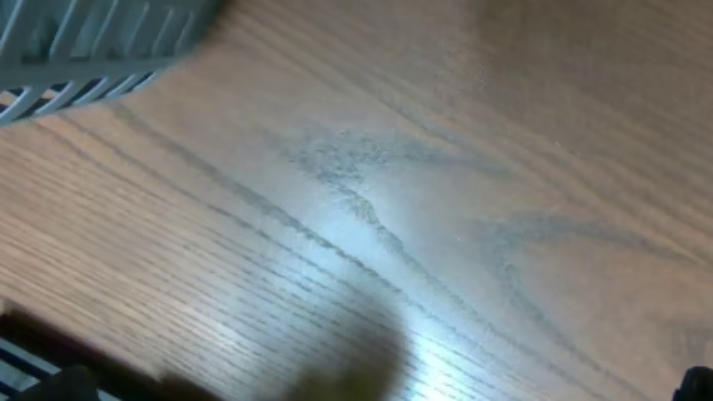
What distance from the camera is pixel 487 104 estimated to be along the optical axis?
293 millimetres

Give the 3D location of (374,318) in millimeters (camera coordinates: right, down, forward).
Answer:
(10, 64, 326)

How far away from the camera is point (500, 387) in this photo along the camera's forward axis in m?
0.32

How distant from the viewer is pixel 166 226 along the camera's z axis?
33.8 centimetres

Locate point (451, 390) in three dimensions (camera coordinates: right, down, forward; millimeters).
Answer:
(53, 105, 325)

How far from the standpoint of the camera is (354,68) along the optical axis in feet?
0.99

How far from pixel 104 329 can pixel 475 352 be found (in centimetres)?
21.8

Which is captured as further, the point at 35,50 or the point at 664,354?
the point at 664,354

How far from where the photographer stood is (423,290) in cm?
31.7

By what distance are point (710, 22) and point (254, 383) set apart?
0.998 feet

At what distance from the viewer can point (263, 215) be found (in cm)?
32.6

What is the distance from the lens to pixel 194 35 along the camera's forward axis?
30.1cm

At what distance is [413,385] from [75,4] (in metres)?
0.25

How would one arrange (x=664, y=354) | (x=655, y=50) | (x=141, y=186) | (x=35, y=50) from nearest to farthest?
(x=35, y=50) → (x=655, y=50) → (x=664, y=354) → (x=141, y=186)

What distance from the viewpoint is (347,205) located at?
31.6 cm

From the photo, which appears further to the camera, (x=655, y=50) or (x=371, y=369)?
(x=371, y=369)

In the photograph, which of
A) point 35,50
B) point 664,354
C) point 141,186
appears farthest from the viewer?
point 141,186

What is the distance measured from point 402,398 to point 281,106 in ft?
0.57

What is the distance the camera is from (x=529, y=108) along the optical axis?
29.0 cm

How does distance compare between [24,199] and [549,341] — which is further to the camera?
[24,199]

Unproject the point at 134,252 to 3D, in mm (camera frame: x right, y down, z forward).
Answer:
(-127, 30, 345)

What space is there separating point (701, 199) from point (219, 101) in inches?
9.85

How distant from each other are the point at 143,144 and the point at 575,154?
230 mm
